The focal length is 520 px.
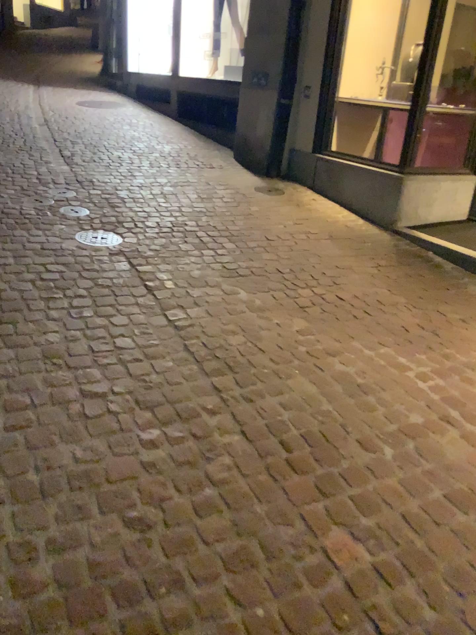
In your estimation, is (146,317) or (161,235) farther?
(161,235)

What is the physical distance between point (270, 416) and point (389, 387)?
625mm

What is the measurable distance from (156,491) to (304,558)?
0.50m

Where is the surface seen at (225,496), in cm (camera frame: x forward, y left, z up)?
(169, 4, -60)

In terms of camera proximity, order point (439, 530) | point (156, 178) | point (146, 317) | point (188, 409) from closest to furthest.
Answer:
1. point (439, 530)
2. point (188, 409)
3. point (146, 317)
4. point (156, 178)

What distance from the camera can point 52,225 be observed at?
3.50 metres

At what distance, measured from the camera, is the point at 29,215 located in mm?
3578

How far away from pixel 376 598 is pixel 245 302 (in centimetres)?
173

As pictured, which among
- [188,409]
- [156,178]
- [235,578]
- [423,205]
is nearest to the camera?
[235,578]

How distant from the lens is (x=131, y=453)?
5.89 ft

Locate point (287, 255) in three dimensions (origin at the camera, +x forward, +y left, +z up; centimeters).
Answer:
(364, -35, 38)

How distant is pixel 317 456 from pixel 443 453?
0.50 meters

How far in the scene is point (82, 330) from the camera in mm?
2422

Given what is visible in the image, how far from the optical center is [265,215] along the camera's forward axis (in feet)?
14.1

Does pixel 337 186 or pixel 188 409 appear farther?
pixel 337 186

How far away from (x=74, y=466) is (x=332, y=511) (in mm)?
851

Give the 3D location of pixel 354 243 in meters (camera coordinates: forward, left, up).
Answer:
(4.02, -0.90, 0.52)

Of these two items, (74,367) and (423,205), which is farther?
(423,205)

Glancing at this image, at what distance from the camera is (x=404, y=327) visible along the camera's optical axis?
2.89 metres

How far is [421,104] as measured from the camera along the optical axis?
4082 mm

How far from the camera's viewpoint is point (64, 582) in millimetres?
1356

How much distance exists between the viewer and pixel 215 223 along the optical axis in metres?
4.00

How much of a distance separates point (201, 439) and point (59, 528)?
1.91 feet
